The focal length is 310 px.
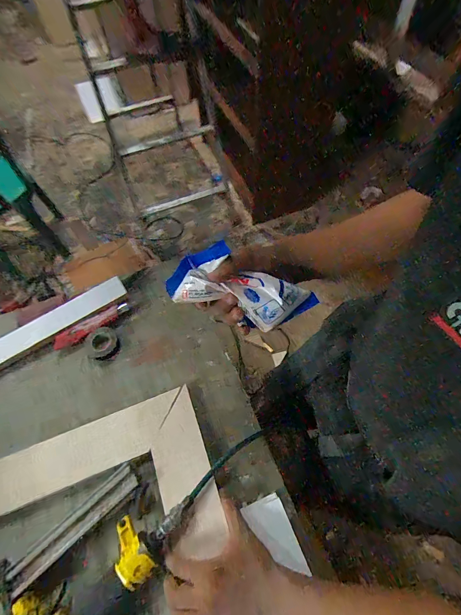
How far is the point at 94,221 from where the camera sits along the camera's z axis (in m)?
0.64

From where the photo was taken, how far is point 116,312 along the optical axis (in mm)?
603

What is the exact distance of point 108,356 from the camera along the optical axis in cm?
57.3

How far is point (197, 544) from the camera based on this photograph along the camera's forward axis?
40.3cm

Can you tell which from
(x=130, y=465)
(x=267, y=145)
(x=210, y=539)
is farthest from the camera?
(x=130, y=465)

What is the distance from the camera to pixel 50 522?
452mm

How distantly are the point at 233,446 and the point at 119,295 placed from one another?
1.193ft

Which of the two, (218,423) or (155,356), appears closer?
(218,423)

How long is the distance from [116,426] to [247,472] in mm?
222

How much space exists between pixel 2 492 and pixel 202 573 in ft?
1.05

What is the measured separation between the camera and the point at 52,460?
481 millimetres

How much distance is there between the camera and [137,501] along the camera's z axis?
1.432ft

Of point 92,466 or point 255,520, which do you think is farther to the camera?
point 92,466

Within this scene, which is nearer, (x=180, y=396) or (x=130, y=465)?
(x=130, y=465)

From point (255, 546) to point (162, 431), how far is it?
0.20 meters

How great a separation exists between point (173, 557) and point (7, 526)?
25.7 centimetres

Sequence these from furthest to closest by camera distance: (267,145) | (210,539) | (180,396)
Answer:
1. (180,396)
2. (210,539)
3. (267,145)

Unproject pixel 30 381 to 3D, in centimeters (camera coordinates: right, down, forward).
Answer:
(-35.7, 13.2, 54.9)

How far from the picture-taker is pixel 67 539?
41.9cm

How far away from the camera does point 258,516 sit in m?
0.43

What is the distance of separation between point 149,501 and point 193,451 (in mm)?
87

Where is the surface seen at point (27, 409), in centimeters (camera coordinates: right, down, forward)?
(-34.6, 17.3, 52.4)

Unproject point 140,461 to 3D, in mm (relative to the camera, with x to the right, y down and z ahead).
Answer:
(-136, 234, 468)
